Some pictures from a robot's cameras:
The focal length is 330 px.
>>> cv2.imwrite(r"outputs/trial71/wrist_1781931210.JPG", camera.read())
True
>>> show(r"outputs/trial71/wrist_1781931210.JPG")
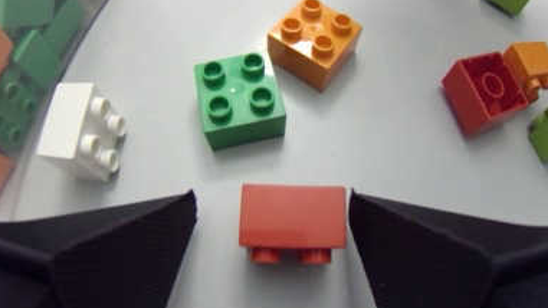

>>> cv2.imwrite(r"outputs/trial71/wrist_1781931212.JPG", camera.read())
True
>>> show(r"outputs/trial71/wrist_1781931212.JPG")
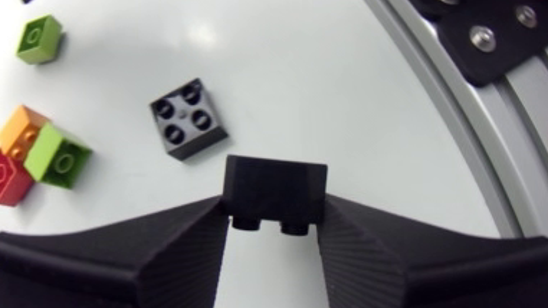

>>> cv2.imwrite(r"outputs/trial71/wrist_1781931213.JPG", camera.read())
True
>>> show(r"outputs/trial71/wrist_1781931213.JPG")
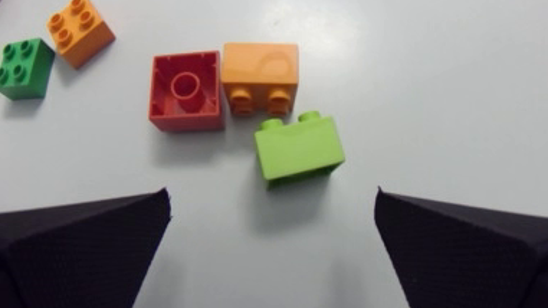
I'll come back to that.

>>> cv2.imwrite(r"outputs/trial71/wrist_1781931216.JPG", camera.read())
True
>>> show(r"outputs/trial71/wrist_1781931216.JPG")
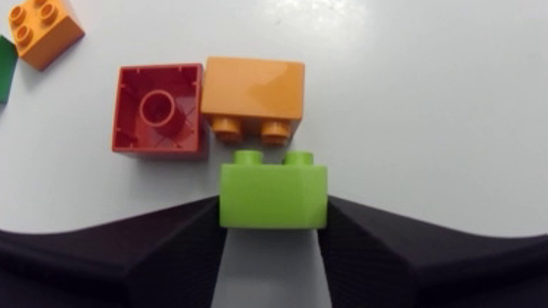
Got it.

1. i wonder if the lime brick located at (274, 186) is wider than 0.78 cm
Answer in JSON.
{"estimate": true}
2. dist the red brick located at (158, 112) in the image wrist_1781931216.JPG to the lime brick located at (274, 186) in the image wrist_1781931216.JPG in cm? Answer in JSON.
{"estimate_cm": 5}
